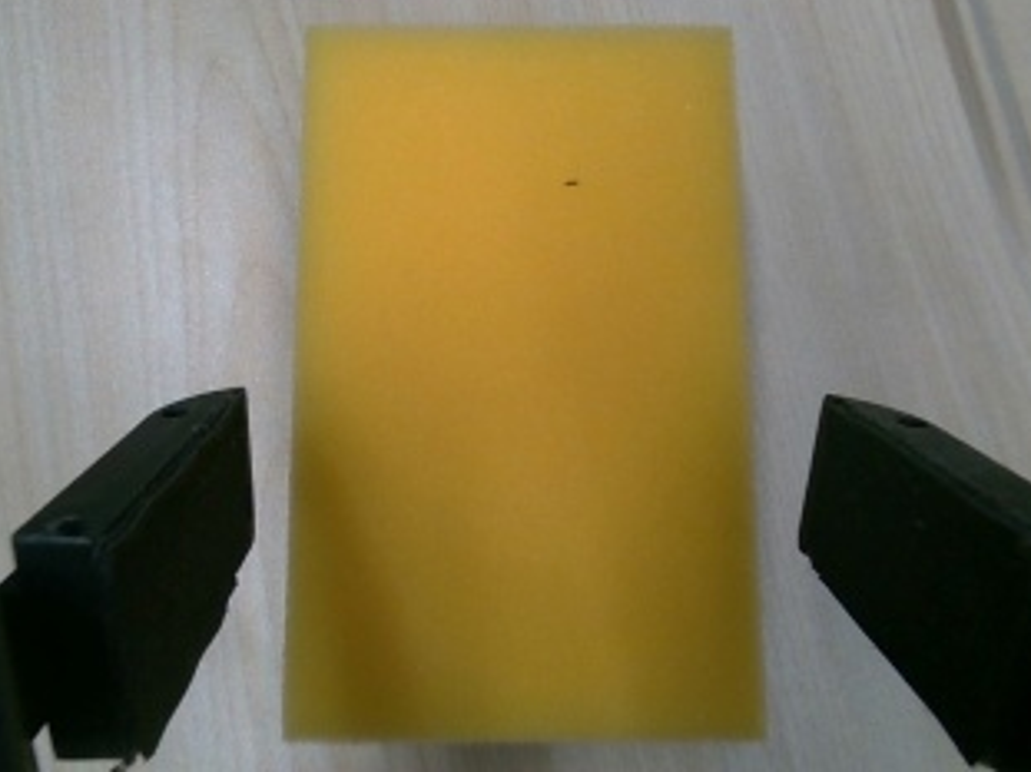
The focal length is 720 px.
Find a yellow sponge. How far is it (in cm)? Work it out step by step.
Location: (522, 594)
Opposite edges: (296, 384), (744, 384)
Size in pixels = 744 - 296 = 448 px
Physical size ≈ 6.8 cm
Distance = focal length · physical size / size in pixels = 720 · 6.8 / 448 = 10.9 cm
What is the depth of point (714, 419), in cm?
10.9
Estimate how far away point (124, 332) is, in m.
0.146
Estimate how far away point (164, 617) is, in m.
0.072
